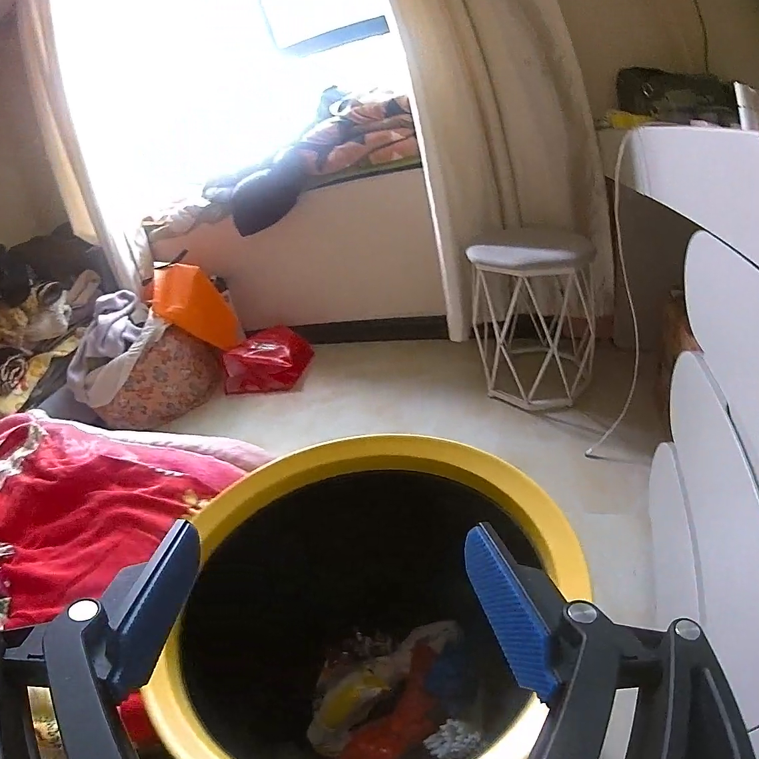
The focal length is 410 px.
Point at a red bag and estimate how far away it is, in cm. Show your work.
Position in the image: (270, 358)
Edge pixels: (222, 363), (312, 356)
Span in pixels = √((312 - 222)² + (363 - 356)²) = 90 px
Real span ≈ 36.3 cm
Distance from the camera = focal length × real span / span in pixels = 410 × 36.3 / 90 = 165.4 cm
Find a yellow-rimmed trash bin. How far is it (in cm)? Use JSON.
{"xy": [344, 533], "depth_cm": 33.2}
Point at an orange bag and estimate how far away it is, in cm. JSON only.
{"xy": [186, 298], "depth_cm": 145.6}
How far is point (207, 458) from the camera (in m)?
0.404
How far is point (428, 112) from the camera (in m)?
0.811
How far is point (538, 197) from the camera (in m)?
0.952
